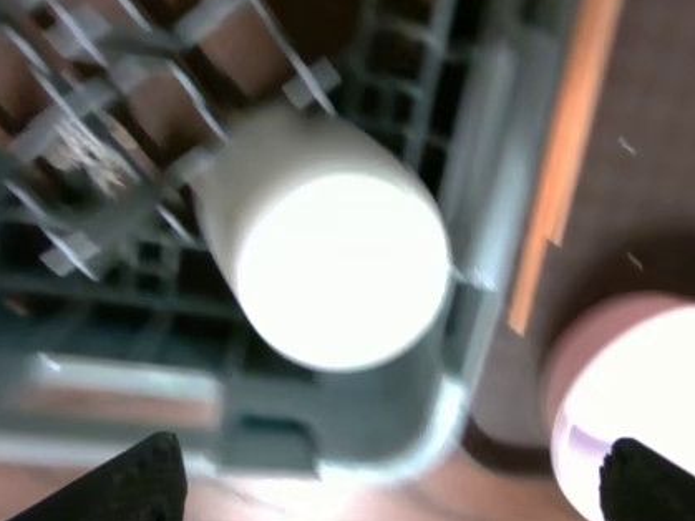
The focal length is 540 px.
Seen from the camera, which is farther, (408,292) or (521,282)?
(521,282)

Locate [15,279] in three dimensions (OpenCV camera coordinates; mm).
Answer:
(-127, 8, 219)

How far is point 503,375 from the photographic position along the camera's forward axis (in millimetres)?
266

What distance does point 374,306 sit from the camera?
13.9 centimetres

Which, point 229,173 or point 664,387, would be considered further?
point 664,387

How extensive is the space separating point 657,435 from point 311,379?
0.211 m

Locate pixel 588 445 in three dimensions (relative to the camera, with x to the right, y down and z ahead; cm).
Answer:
(13.0, 10.0, 27.7)

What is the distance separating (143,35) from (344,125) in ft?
0.266

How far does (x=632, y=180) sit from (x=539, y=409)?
12.4 cm

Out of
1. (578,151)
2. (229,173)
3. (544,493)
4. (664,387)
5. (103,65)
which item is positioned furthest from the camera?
(544,493)

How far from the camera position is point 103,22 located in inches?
8.02

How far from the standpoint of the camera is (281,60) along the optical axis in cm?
21.2

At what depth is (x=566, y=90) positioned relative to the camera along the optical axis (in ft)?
0.725

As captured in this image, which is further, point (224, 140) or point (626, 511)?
point (224, 140)

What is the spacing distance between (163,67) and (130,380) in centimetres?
11.4

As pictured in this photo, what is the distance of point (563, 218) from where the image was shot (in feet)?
0.794

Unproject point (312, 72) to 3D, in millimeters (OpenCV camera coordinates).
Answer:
(-13, -73, 213)

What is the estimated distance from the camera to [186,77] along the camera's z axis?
20.7cm

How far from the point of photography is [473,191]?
152 millimetres

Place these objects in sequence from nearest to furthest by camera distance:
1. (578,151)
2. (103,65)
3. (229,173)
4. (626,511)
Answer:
1. (626,511)
2. (229,173)
3. (103,65)
4. (578,151)

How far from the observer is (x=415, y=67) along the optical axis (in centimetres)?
21.2

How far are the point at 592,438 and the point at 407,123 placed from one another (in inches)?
7.80

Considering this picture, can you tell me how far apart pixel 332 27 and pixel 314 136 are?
7.6 cm
